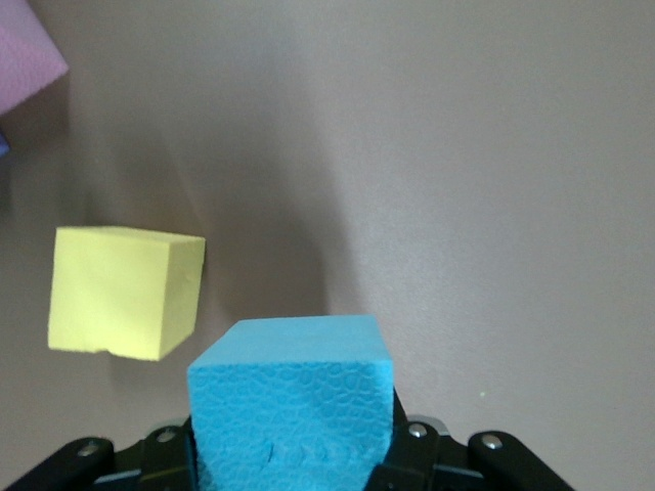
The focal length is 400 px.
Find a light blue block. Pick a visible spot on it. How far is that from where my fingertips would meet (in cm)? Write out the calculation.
Where the fingertips would meet: pixel (303, 391), depth ≈ 16.4 cm
Light blue block: pixel (292, 394), depth ≈ 11.0 cm
Forward = object depth - fingertip depth = 11.0 - 16.4 = -5.4 cm
Right of the fingertips ≈ 0.0 cm
Down from the fingertips ≈ -1.9 cm
Distance = √(forward² + right² + down²) = √((-5.4)² + 0.0² + (-1.9)²) = 5.7 cm
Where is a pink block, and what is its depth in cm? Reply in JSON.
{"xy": [33, 63], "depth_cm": 23.1}
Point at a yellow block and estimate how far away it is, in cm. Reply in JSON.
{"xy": [126, 283], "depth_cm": 19.8}
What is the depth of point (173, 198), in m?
0.253
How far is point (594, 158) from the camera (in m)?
0.252
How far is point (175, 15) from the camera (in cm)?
24.6
